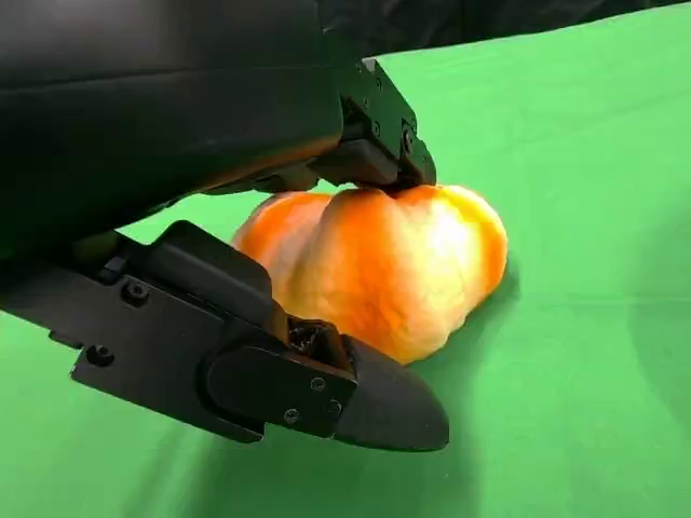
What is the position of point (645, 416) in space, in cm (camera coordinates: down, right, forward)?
(4.4, 8.3, 11.9)

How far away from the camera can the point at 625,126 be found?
235mm

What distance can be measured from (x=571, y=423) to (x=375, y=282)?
7.1cm

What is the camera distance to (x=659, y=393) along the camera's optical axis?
0.123 meters

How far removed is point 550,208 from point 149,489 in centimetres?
20.1

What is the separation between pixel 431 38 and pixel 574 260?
65.7cm

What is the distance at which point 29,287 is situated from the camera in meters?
0.068

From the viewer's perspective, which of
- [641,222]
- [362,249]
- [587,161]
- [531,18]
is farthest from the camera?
[531,18]

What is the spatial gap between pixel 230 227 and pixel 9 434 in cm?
15.4

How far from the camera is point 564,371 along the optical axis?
5.37 inches

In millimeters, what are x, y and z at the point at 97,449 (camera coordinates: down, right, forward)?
(74, -99, 163)

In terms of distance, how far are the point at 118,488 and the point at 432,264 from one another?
0.134 meters

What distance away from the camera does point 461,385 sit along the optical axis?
0.142 meters

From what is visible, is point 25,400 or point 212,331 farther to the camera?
point 25,400

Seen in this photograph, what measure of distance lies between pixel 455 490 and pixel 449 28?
739 millimetres

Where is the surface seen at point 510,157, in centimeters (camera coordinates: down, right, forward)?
(-6.0, 9.1, 24.4)

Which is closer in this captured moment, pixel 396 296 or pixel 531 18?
pixel 396 296

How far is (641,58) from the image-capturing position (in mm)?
291

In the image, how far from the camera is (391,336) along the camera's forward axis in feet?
0.423

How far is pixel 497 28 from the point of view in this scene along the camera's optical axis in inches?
26.37

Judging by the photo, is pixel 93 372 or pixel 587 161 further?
pixel 587 161

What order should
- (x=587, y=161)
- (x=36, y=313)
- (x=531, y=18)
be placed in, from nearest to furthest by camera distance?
(x=36, y=313) < (x=587, y=161) < (x=531, y=18)

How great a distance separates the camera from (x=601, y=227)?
0.181 meters
